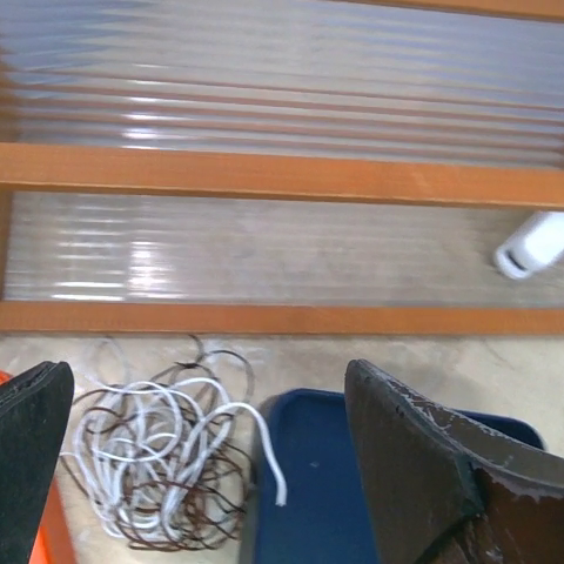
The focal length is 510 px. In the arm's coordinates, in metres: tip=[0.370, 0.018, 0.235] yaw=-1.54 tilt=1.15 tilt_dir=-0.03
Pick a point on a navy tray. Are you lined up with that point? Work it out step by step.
Navy tray: at (310, 531)
Going straight down, the gripper lands at: (181, 412)
Offset right in the image ≈ 0.094 m
Offset up in the image ≈ -0.075 m
Image right, in the arm's axes = (cos(yaw), sin(yaw)) = (cos(-1.54), sin(-1.54)) = (0.031, -1.000)
Image up, in the arm's axes = (-sin(yaw), cos(yaw)) = (1.000, 0.031)
Move = offset right × image right + offset up × image up = 0.094 × (0.031, -1.000) + (-0.075) × (1.000, 0.031) = (-0.072, -0.096) m
Goal = tip + move = (0.370, 0.018) + (-0.072, -0.096) = (0.298, -0.078) m
Length of the move = √((-0.072)² + (-0.096)²) = 0.120 m
Lined up (within 0.02 m)? 0.120 ≥ 0.02, so no
